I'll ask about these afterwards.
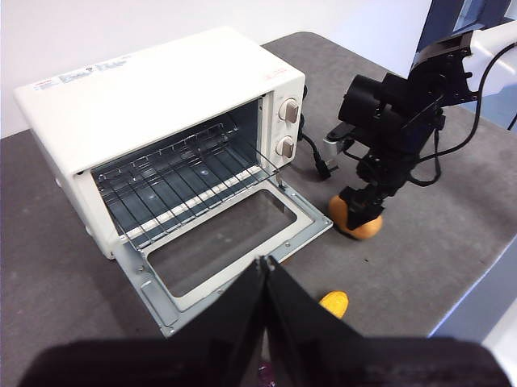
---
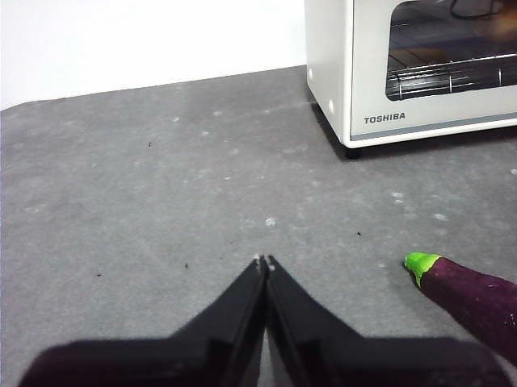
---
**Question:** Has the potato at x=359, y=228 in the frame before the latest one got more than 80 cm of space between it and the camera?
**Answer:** No

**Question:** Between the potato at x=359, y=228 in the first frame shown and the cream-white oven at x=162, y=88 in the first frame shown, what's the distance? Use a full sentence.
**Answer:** Measured in 3D, the distance from the potato at x=359, y=228 in the first frame shown to the cream-white oven at x=162, y=88 in the first frame shown is 35.5 cm.

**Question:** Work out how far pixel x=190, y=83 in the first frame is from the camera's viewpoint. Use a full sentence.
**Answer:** Pixel x=190, y=83 in the first frame appears at a camera distance of 52.0 cm.

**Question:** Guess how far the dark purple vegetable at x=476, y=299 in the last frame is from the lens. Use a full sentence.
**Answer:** The estimated depth of the dark purple vegetable at x=476, y=299 in the last frame from the camera is 21.6 cm.

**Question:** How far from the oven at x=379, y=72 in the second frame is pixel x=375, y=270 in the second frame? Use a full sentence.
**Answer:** Taking depth into account, pixel x=375, y=270 in the second frame and the oven at x=379, y=72 in the second frame are 18.5 cm apart.

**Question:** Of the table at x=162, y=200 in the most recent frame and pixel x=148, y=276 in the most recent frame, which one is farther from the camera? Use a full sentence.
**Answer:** Seen from the camera, of pixel x=148, y=276 in the most recent frame and the table at x=162, y=200 in the most recent frame the further one is the table at x=162, y=200 in the most recent frame.

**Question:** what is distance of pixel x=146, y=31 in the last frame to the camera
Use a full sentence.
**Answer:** Measured from the camera, pixel x=146, y=31 in the last frame is 67.3 cm away.

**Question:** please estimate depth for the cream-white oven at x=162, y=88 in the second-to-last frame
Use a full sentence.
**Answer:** In camera coordinates, the cream-white oven at x=162, y=88 in the second-to-last frame has a depth of 51.0 cm.

